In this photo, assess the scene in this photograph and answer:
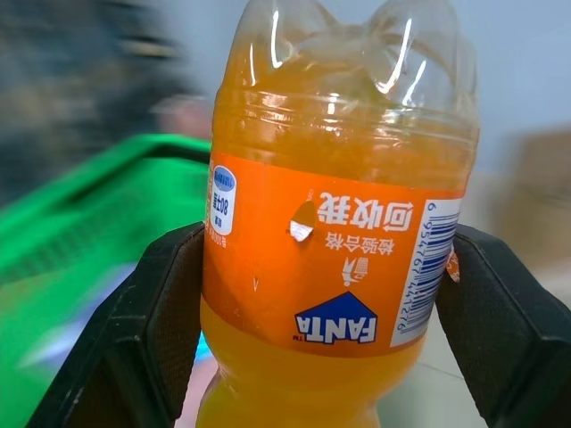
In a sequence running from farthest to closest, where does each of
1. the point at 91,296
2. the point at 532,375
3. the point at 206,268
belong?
the point at 91,296 > the point at 206,268 > the point at 532,375

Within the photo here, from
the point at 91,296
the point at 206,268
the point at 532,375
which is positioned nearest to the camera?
the point at 532,375

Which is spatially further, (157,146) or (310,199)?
(157,146)

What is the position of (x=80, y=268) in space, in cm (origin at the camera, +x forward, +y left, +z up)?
(31.1, 18.3, -4.8)

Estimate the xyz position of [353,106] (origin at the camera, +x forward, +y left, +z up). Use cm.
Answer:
(6.5, -1.3, 2.0)

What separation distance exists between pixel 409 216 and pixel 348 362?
3.2 cm

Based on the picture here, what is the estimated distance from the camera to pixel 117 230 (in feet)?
1.127

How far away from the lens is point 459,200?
0.069 meters

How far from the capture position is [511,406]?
0.206ft

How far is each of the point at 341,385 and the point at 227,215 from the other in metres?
0.043

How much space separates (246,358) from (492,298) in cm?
5.1

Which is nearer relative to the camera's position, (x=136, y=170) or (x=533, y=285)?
(x=533, y=285)

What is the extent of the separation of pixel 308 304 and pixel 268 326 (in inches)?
0.41

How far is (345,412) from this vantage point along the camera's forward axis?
0.260 ft

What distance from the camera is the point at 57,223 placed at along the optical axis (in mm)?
290

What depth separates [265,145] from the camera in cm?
6.7

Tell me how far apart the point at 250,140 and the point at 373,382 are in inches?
2.25

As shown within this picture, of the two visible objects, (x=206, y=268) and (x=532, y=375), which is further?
(x=206, y=268)

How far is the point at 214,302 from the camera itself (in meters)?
0.079

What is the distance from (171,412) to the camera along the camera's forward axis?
6.7 cm

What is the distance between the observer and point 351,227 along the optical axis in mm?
64

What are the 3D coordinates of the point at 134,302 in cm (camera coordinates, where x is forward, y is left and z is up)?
(6.4, 2.8, -1.6)

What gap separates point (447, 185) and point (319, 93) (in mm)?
30
